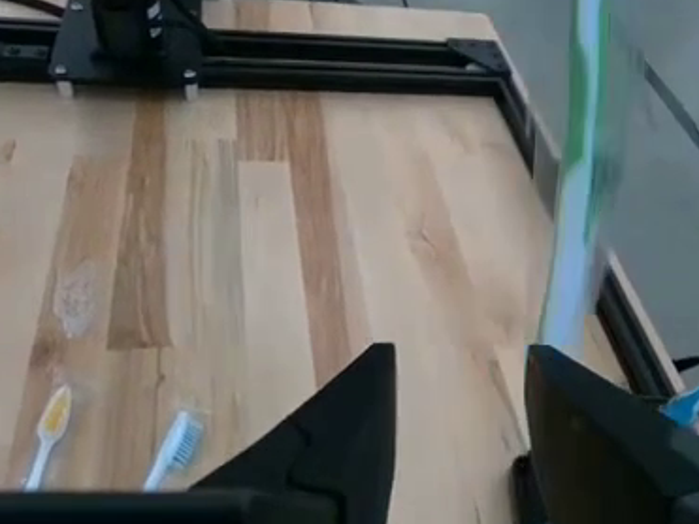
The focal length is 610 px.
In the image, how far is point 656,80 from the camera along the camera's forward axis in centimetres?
237.3

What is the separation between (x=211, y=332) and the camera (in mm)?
424

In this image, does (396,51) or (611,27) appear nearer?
(611,27)

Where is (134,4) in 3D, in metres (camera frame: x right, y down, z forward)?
(-0.183, -0.221, 0.542)

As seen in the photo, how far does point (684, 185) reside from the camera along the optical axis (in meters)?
1.955

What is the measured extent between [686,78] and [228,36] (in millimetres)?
2412

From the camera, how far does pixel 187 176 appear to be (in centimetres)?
51.6

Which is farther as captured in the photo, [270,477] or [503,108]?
[503,108]

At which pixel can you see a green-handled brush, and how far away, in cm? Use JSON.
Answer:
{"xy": [569, 204], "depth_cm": 14.1}

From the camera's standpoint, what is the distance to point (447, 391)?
414mm

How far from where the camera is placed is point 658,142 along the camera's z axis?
2.096m

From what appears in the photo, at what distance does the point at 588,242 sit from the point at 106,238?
400mm

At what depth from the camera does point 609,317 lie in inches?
18.09

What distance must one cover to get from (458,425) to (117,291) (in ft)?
0.821

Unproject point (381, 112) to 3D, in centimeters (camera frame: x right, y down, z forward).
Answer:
(3.3, -14.8, 60.7)

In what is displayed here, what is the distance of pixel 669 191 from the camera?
75.98 inches

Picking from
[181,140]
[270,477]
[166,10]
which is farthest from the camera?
[166,10]
